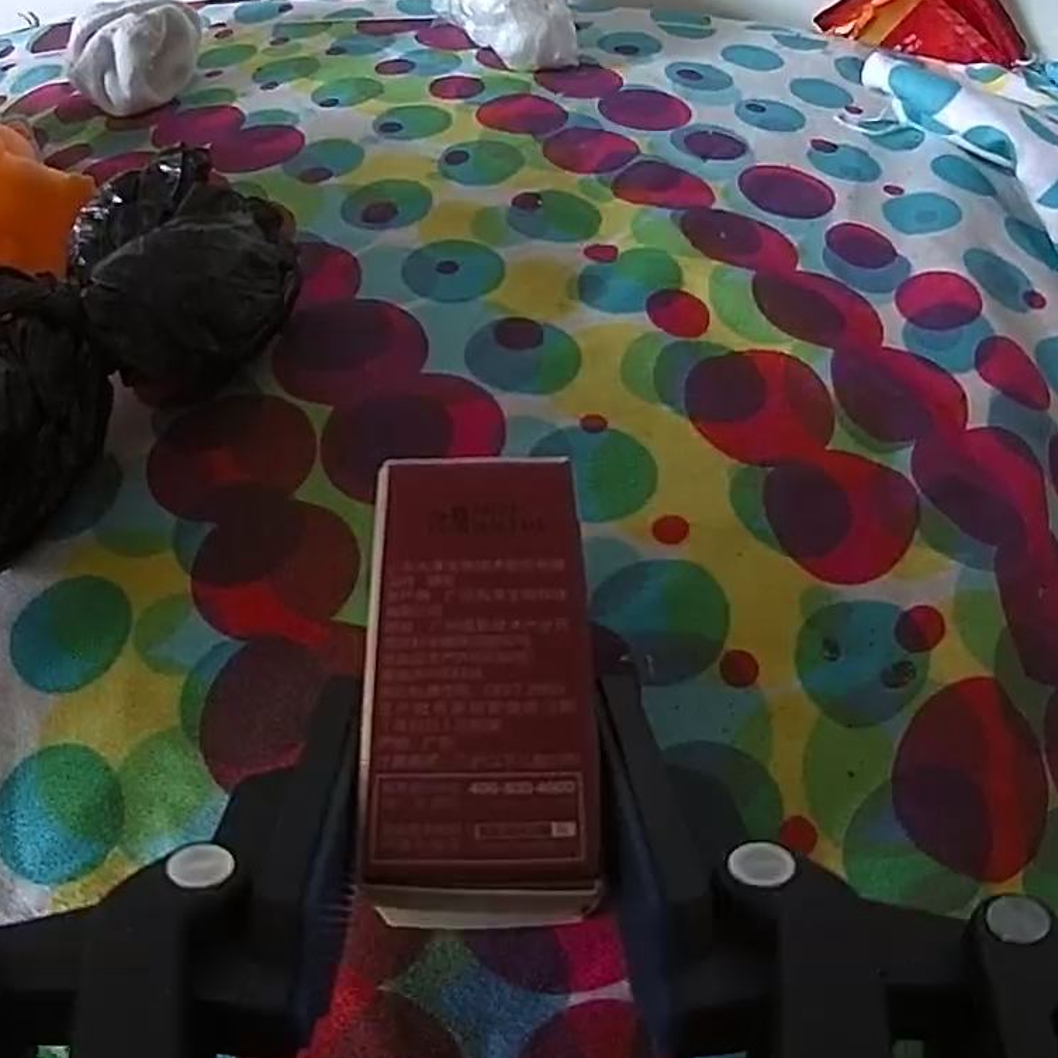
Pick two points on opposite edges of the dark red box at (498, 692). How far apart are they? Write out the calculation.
Real span ~ 2.8 cm
Edges: (363, 695), (598, 690)
Apparent span = sqrt((598 - 363)**2 + (695 - 690)**2) = 235 px
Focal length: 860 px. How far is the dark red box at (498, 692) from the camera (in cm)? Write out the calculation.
Distance from the camera = focal length * real span / apparent span = 860 * 2.8 / 235 = 10.2 cm
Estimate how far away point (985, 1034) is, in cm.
5.2
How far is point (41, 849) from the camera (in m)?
0.116
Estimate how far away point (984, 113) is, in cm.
20.7
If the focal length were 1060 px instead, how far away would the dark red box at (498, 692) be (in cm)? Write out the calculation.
Distance from the camera = focal length * real span / apparent span = 1060 * 2.8 / 235 = 12.6 cm
